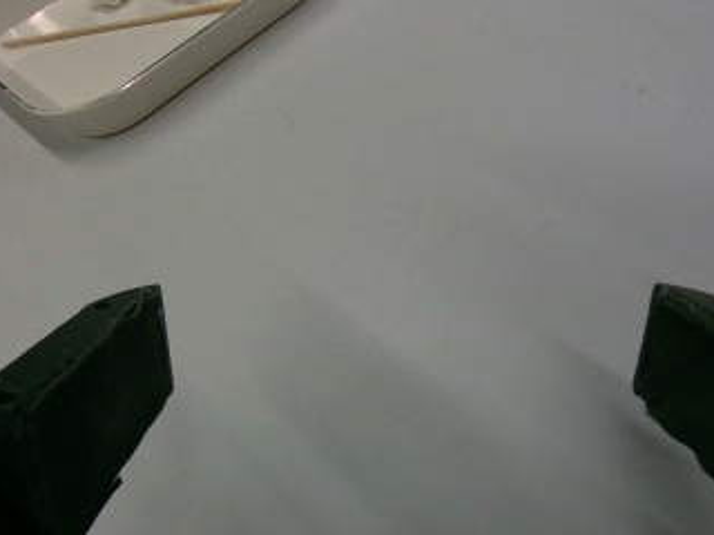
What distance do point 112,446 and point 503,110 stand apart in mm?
145

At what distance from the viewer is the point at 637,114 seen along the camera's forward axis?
14.8 centimetres

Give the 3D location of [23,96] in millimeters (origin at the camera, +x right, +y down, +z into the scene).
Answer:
(-150, -77, 216)

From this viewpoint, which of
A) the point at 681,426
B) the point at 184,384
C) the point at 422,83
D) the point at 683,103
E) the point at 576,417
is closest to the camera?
the point at 681,426

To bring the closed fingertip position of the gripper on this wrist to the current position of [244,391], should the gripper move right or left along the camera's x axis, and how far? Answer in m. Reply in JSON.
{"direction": "left", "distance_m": 0.037}

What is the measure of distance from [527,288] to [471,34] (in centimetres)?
11.3

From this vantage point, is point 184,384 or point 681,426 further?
point 184,384

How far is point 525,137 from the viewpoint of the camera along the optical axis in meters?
0.151

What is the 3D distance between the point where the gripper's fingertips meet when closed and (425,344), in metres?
0.016

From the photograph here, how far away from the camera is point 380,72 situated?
0.182m

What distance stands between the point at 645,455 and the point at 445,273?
6.0 centimetres

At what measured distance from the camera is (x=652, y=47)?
6.43 inches

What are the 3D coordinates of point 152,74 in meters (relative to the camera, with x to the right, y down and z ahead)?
(-0.076, -0.072, 0.180)

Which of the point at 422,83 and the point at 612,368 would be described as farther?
the point at 422,83

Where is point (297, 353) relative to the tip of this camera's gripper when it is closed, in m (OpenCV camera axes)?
(-0.024, 0.016, 0.012)

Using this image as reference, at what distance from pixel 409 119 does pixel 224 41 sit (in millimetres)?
89

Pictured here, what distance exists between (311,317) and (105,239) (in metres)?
0.080

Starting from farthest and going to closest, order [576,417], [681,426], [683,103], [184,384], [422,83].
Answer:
[422,83]
[683,103]
[184,384]
[576,417]
[681,426]

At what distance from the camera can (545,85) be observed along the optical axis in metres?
0.163

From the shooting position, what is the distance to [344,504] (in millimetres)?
103

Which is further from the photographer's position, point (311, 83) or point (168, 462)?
point (311, 83)

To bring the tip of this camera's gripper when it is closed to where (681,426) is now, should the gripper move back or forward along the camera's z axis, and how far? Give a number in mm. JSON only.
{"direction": "back", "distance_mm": 36}

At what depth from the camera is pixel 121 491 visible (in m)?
0.113

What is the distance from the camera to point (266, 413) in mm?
117

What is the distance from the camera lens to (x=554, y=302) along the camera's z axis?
0.392ft

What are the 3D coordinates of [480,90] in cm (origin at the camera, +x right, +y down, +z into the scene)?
(4.3, -6.1, 16.7)

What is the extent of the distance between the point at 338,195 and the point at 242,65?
0.089m
